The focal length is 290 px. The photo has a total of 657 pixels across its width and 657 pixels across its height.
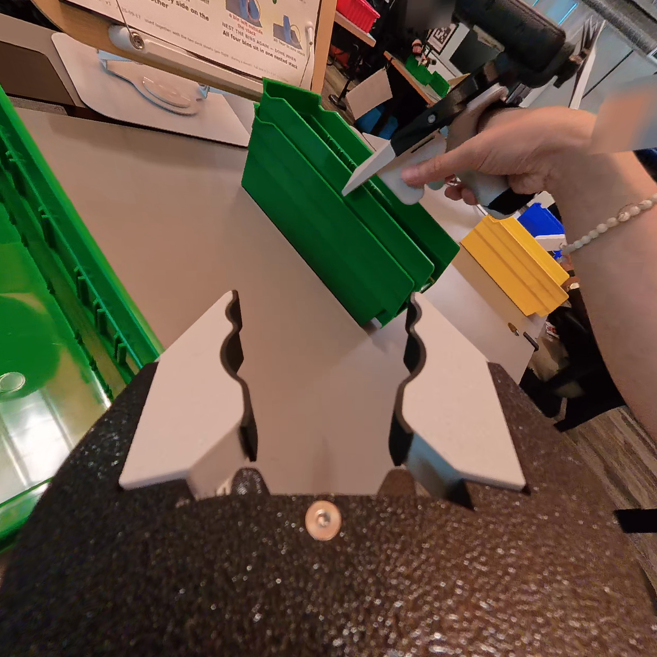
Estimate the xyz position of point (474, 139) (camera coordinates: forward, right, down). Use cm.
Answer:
(23.7, 12.0, -15.6)

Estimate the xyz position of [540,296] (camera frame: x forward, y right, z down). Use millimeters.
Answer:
(726, 527, -79)

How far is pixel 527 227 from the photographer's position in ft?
4.735

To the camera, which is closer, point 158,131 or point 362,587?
point 362,587

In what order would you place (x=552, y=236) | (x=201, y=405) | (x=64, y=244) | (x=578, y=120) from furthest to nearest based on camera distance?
(x=552, y=236)
(x=578, y=120)
(x=64, y=244)
(x=201, y=405)

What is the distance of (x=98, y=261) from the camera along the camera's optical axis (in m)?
0.143

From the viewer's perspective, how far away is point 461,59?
169.31 inches

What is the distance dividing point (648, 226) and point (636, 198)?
0.075ft

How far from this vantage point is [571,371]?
0.983 meters

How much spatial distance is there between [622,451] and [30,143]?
12.419ft

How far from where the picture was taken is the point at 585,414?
41.15 inches

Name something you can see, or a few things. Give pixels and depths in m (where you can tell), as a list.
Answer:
- beige table (167, 201): 0.319 m
- red bin (353, 3): 1.620 m
- innermost bin (289, 96)
- blue bin (541, 220): 1.388 m
- instruction sheet (204, 14): 0.289 m

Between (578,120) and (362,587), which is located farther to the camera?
(578,120)

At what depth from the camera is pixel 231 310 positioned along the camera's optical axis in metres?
0.117

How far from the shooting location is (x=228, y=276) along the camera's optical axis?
0.311m

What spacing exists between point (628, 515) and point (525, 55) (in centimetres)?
85.7

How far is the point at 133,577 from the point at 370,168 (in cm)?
30.4

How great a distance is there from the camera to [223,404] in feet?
0.249
